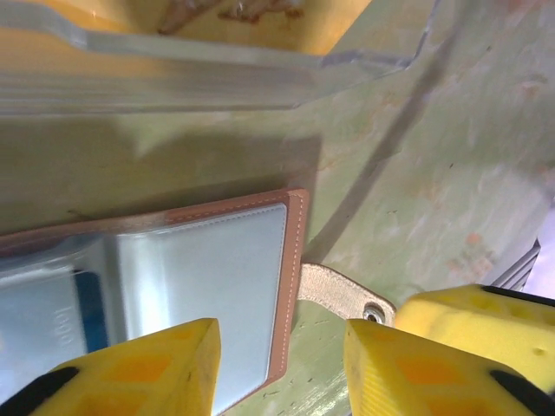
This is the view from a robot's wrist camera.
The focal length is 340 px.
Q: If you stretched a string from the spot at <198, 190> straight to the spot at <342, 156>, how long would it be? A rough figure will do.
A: Around 7 cm
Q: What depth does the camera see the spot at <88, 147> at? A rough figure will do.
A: Around 9 cm
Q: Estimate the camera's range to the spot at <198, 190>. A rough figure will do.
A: Around 11 cm
